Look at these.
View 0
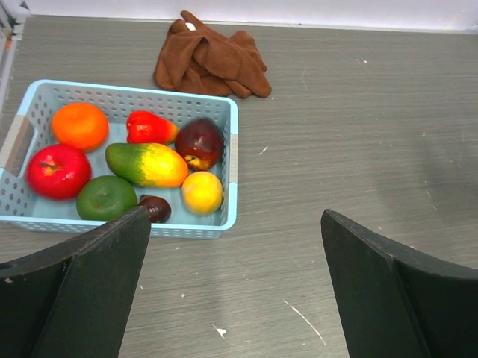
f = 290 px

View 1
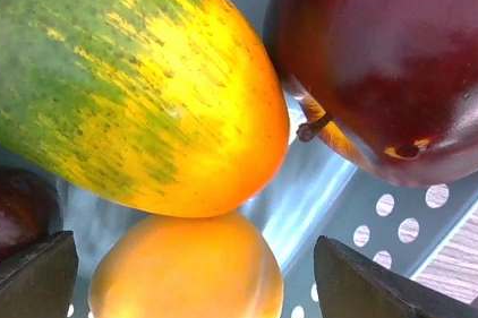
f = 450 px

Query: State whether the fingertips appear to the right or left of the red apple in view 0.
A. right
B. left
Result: A.
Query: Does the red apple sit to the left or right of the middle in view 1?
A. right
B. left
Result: B.
